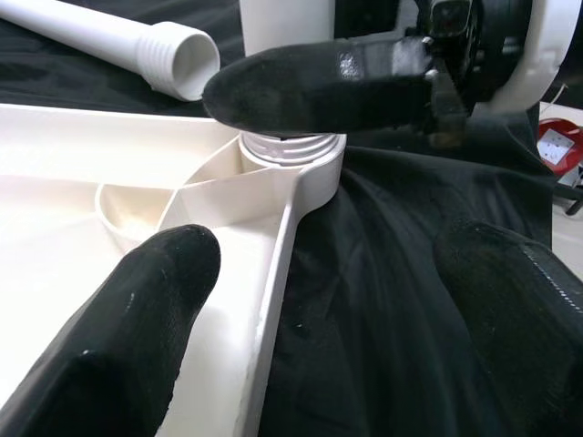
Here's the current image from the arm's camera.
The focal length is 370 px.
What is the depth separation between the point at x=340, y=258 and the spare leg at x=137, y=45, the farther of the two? Roughly 8.7 centimeters
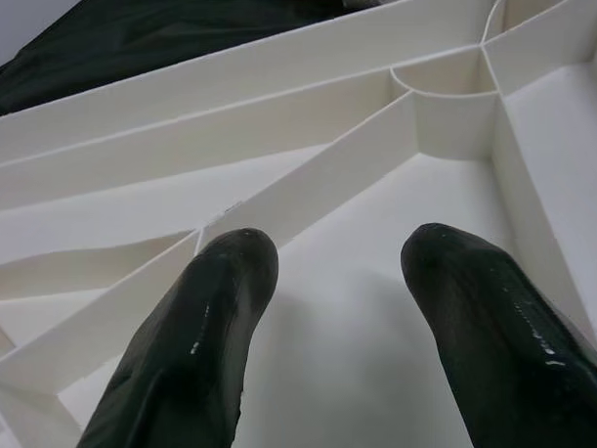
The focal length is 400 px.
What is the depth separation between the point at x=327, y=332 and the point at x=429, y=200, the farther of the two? Roughly 3.1 centimeters
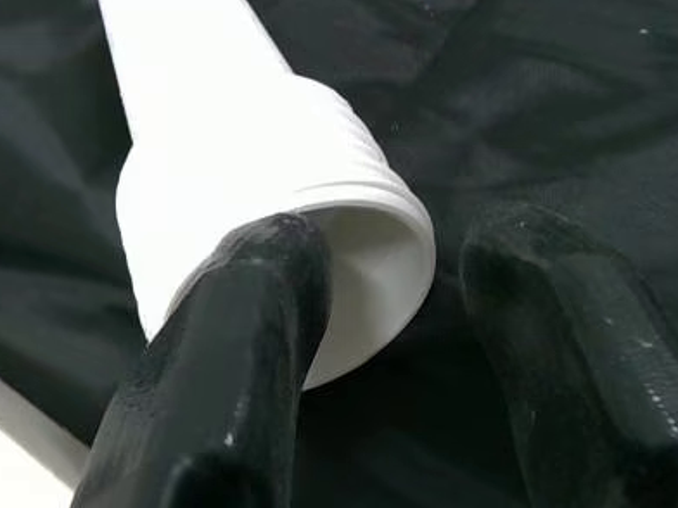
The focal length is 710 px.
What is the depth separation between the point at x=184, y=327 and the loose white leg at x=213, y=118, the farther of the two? Roughly 5.2 centimeters
